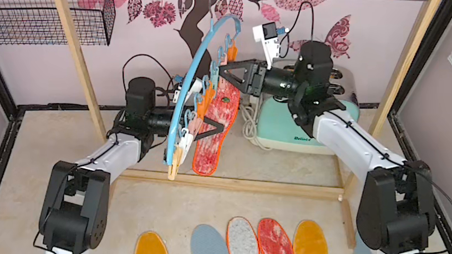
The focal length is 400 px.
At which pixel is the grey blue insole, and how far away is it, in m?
(208, 243), 0.954 m
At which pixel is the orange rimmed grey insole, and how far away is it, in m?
(241, 237), 0.956 m
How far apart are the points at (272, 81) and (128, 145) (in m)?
0.315
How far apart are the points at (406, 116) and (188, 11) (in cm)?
75.2
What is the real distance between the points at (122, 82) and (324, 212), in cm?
59.3
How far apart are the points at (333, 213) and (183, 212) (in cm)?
37.5
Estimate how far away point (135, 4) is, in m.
1.028
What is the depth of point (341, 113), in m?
0.730
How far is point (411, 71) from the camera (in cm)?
114.2
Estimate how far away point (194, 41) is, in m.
1.116
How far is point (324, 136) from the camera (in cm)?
72.8
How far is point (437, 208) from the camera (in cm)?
106.8
